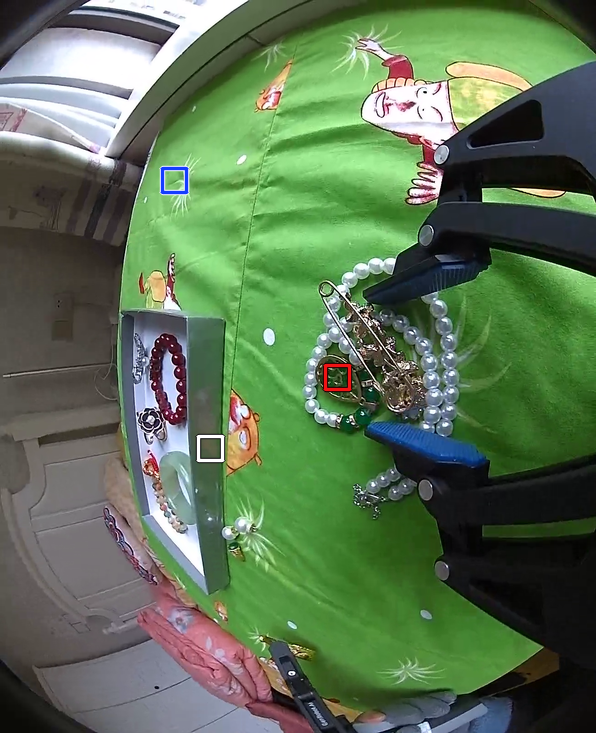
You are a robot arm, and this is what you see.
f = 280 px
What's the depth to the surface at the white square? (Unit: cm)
20.1
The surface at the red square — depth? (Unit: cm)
13.8
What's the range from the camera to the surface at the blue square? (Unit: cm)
24.8
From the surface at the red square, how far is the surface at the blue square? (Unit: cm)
29.2
